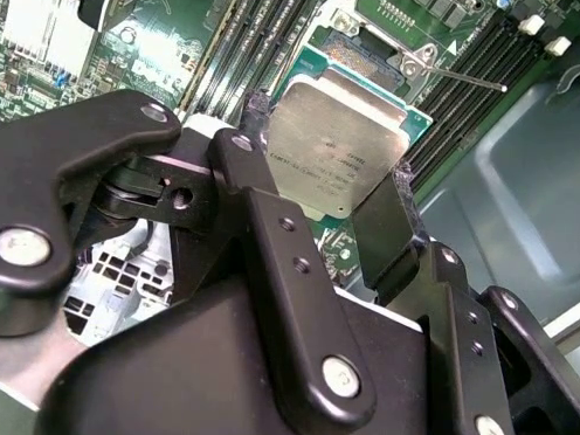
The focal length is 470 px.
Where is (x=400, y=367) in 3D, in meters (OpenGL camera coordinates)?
(0.021, -0.028, -0.085)

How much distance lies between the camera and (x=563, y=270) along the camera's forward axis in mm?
199

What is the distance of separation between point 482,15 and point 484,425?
0.788 feet

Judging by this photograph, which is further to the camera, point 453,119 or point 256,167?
point 453,119

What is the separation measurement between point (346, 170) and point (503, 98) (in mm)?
175

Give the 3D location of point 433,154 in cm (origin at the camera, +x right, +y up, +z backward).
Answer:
(9.2, 4.0, -30.0)

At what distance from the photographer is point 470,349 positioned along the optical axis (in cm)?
9.0

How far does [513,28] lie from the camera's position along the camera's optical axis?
0.834 ft

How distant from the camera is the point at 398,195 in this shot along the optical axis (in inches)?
5.78

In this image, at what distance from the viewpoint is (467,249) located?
260mm

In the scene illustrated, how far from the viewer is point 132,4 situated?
0.717 ft

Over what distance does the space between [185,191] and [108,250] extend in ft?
0.940

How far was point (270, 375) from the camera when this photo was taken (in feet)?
0.226

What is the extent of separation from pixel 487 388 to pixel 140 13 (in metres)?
0.256

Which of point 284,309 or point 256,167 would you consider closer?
point 284,309

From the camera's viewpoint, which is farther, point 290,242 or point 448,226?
point 448,226

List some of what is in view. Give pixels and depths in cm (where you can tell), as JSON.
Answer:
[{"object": "small flat square cpu", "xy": [339, 150], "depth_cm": 14.8}, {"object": "thin steel wire lever", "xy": [460, 76]}]

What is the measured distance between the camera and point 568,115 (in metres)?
0.242
